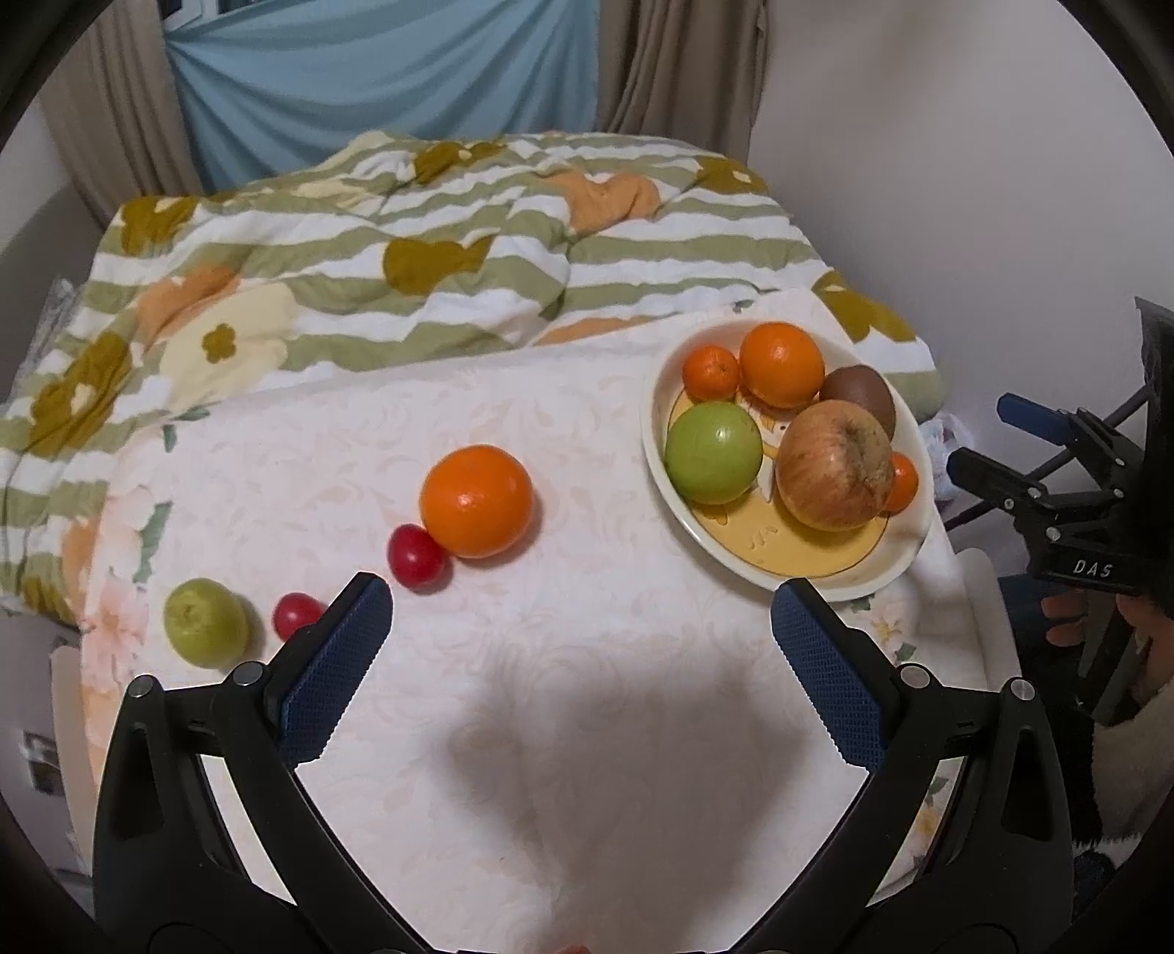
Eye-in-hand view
To pick up the orange at (x=478, y=494), how wide is it across? In m, please.
0.057 meters

how far away is the bowl at (x=907, y=528) from the camera in this shot
In m, please.
0.222 meters

Next, the distance between the orange at (x=478, y=494) and the small red fruit at (x=417, y=561). In m, please.
0.047 meters

Give me the depth of the small red fruit at (x=417, y=561). In m, please.
0.207 meters

